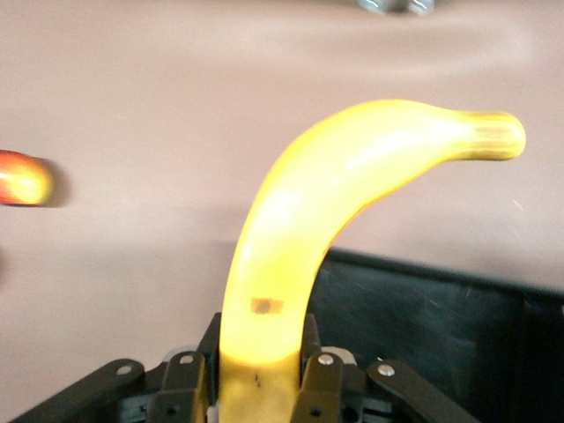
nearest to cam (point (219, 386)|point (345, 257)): Point (219, 386).
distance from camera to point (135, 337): 41 cm.
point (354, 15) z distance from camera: 42 cm.
